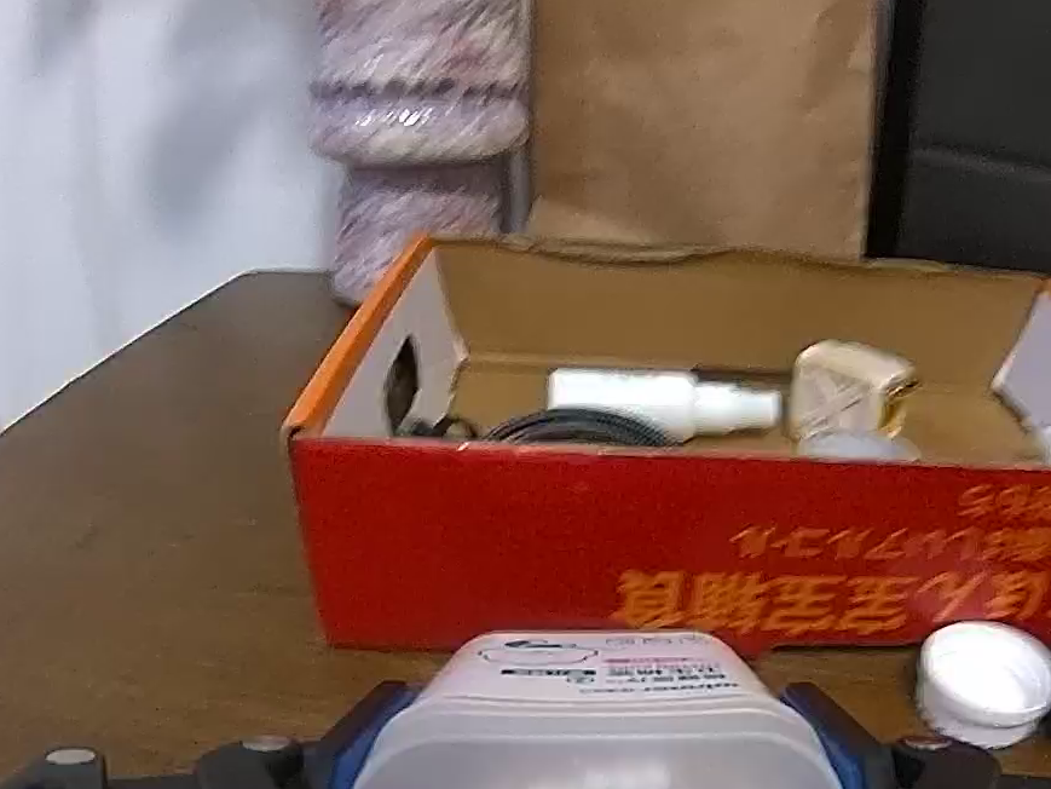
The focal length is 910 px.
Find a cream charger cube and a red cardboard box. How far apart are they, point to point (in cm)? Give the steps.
Cream charger cube: pixel (855, 386), depth ~ 36.6 cm
Red cardboard box: pixel (789, 568), depth ~ 24.2 cm
Gap in the image plane ~ 8.3 cm
Depth gap = 36.6 - 24.2 = 12.4 cm
Total distance = sqrt(gap in the image plane**2 + depth gap**2) = sqrt(8.3**2 + 12.4**2) = 14.9 cm
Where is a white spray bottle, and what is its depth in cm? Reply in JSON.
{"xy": [668, 398], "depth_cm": 37.1}
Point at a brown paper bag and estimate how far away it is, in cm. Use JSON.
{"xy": [704, 72], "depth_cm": 48.3}
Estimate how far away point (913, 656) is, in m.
0.263
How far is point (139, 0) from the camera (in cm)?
55.7
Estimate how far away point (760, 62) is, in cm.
47.4
